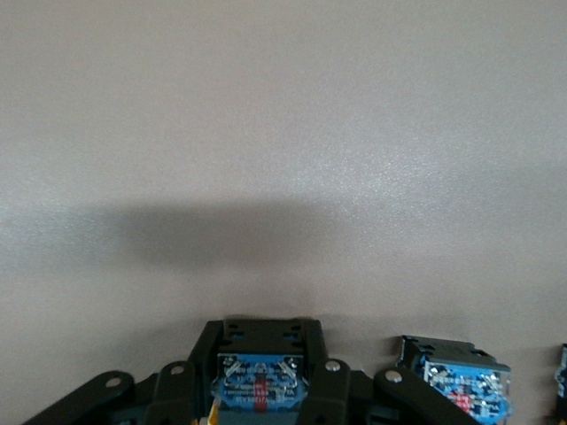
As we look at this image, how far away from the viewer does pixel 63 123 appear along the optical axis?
0.157 meters

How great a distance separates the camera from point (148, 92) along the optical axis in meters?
0.156

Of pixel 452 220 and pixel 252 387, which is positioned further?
pixel 452 220

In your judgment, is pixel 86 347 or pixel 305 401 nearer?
pixel 305 401

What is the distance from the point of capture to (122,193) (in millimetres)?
157

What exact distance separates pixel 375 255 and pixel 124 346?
0.402 feet

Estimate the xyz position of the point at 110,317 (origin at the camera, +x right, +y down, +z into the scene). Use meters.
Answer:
(-0.081, 0.048, 0.157)

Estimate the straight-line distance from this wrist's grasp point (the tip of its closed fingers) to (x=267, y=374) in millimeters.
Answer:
38

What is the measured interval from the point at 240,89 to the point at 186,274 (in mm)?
88

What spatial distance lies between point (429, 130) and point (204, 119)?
0.335 ft

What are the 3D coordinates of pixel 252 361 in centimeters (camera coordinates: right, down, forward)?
(-1.2, 5.4, 12.6)

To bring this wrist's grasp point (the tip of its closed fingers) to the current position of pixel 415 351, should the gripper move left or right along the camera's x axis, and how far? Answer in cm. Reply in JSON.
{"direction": "right", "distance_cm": 6.4}

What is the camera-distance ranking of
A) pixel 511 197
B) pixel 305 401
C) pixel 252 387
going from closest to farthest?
pixel 305 401 → pixel 252 387 → pixel 511 197

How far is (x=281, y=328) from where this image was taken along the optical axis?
14.6cm

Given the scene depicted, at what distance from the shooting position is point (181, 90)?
0.156 meters

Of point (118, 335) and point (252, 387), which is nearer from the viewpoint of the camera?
point (252, 387)

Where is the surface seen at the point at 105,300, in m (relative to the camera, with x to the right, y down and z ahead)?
(-0.083, 0.040, 0.157)

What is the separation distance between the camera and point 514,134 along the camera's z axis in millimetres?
153

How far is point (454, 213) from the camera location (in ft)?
0.505

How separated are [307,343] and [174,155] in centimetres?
10.0

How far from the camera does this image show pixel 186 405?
9.0 centimetres

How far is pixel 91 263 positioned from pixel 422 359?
0.491 feet

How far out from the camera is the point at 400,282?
0.154 metres

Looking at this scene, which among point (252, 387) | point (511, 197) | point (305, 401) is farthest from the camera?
point (511, 197)

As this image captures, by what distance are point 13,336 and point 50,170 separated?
7.9cm

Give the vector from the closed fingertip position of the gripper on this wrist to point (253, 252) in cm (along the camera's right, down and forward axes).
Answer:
(-0.4, -4.2, -0.8)
